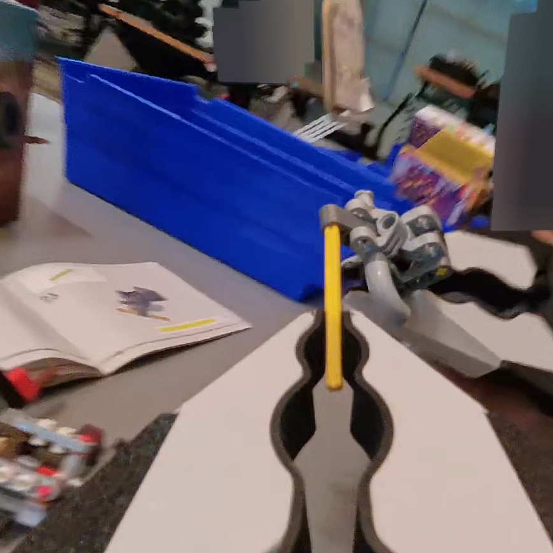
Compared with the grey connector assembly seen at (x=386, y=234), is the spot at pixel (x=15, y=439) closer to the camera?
no
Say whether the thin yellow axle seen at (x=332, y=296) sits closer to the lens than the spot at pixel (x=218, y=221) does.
yes
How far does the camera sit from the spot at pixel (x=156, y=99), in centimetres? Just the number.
63.8
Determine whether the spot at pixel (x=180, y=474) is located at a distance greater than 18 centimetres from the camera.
no
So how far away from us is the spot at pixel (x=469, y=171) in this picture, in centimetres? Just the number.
73.6
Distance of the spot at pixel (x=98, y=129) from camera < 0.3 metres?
no
